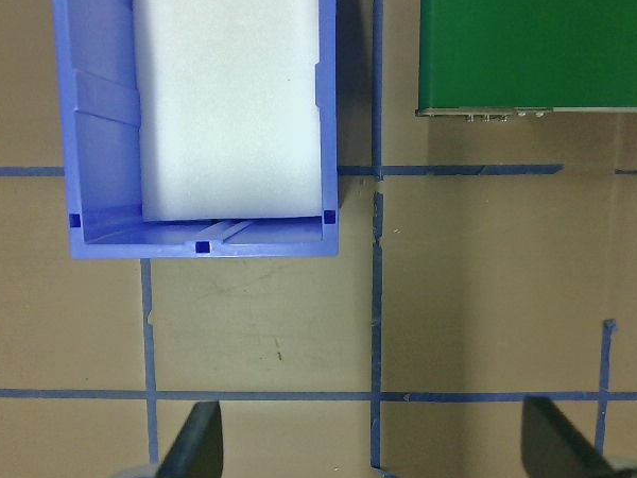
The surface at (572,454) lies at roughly 11 cm from the camera.
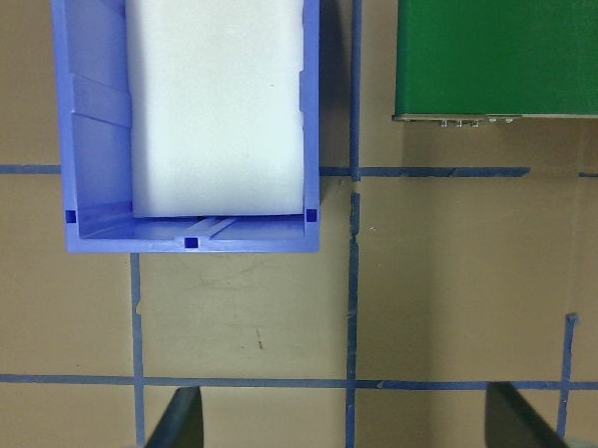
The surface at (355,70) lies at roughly 45 cm from the camera.
